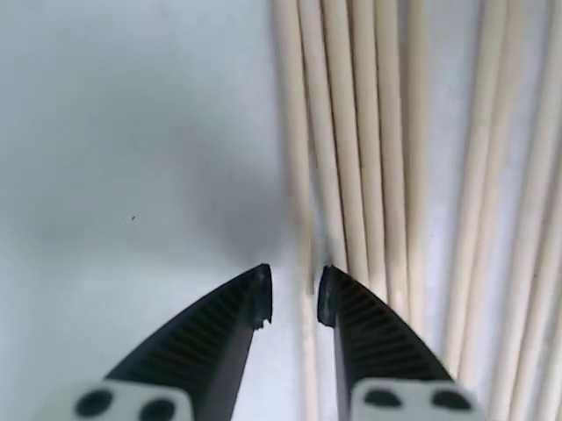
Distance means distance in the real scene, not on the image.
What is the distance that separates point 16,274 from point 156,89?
83 mm

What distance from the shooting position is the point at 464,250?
150 millimetres

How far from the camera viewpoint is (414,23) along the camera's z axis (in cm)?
12.4

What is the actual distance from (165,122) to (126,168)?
2.0 cm

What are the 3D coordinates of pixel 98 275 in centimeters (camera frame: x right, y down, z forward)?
(-6.3, 2.6, 14.3)

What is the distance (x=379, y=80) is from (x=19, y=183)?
0.121m

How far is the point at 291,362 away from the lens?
16.2 centimetres

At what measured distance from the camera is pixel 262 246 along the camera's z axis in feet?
0.477

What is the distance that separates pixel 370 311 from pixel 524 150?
0.087m

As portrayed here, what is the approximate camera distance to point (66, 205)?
0.441 ft

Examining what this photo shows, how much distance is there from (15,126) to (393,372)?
0.421 feet

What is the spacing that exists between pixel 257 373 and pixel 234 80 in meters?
0.114

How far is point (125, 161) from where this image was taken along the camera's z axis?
132 millimetres

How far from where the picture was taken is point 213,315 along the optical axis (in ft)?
0.340

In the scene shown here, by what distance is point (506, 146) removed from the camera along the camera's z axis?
14.0 centimetres

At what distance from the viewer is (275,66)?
0.127 m

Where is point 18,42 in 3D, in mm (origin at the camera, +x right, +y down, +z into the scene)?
(-76, -48, 118)

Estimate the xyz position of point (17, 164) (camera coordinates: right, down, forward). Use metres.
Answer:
(-0.083, -0.013, 0.129)
